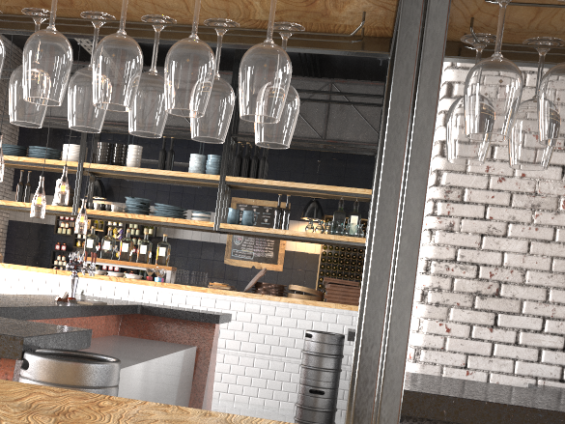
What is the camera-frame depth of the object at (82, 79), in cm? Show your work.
Opposite edges: (94, 11), (84, 133)
True size across the line of sight ~ 28.8 cm
Apparent size = sqrt((94 - 84)**2 + (133 - 11)**2) = 122 px
Focal length ~ 860 px
Distance from the camera = focal length * true size / apparent size = 860 * 28.8 / 122 = 203.0 cm
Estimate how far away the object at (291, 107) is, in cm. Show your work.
Opposite edges: (295, 22), (269, 148)
True size across the line of sight ~ 28.8 cm
Apparent size = sqrt((295 - 269)**2 + (148 - 22)**2) = 129 px
Distance from the camera = focal length * true size / apparent size = 860 * 28.8 / 129 = 192.0 cm
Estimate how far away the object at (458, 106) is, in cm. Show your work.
Opposite edges: (473, 32), (467, 157)
True size across the line of sight ~ 26.9 cm
Apparent size = sqrt((473 - 467)**2 + (157 - 32)**2) = 125 px
Distance from the camera = focal length * true size / apparent size = 860 * 26.9 / 125 = 185.1 cm
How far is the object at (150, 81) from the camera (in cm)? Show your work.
Opposite edges: (155, 14), (144, 137)
True size across the line of sight ~ 28.8 cm
Apparent size = sqrt((155 - 144)**2 + (137 - 14)**2) = 123 px
Distance from the camera = focal length * true size / apparent size = 860 * 28.8 / 123 = 201.4 cm
